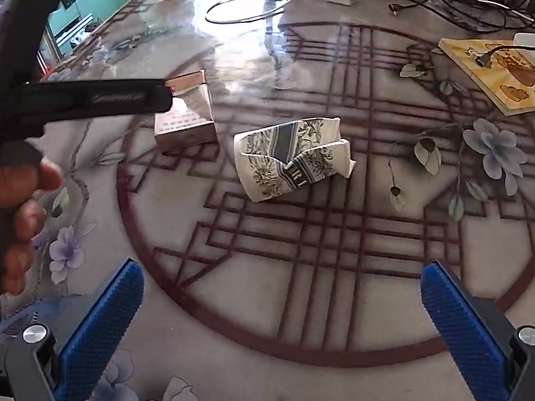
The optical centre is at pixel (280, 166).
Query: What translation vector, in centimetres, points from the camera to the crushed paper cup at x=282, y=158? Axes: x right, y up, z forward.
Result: (0.0, 0.7, 24.8)
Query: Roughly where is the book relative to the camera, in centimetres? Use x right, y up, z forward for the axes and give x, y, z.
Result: (28.5, 10.6, 34.8)
